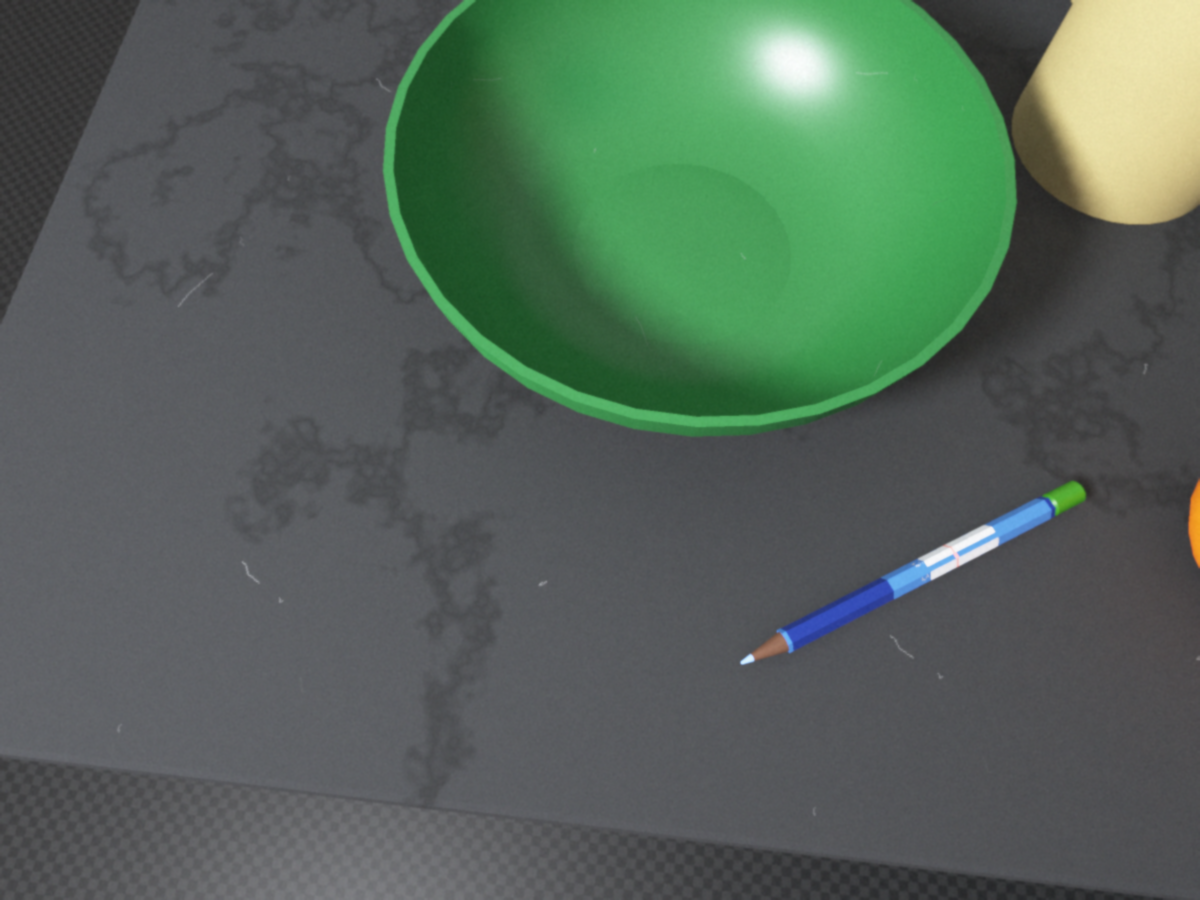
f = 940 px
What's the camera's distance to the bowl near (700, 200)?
approximately 0.348 meters
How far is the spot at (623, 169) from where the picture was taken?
approximately 0.353 meters
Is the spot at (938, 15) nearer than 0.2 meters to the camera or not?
no
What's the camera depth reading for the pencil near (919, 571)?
approximately 0.289 meters
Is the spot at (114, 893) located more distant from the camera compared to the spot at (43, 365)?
yes
